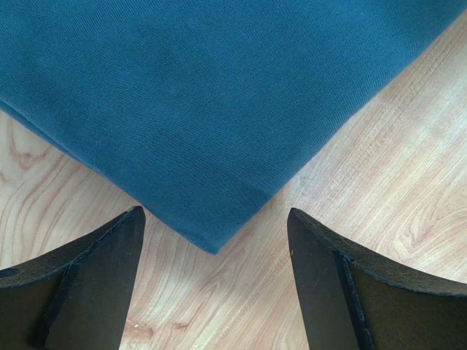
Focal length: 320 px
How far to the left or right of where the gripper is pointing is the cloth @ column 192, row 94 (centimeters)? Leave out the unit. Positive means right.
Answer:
-1
